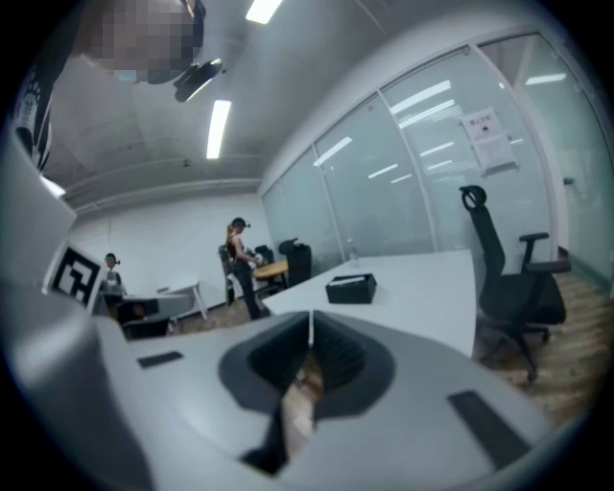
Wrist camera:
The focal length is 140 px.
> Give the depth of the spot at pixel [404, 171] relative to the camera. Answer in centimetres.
Looks like 108.9 centimetres.
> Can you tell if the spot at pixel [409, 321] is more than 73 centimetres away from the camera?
no
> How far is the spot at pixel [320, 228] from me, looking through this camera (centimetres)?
Maybe 212.8 centimetres.
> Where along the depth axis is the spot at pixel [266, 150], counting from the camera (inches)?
116.6 inches.
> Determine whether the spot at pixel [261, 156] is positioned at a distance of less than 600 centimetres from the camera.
yes
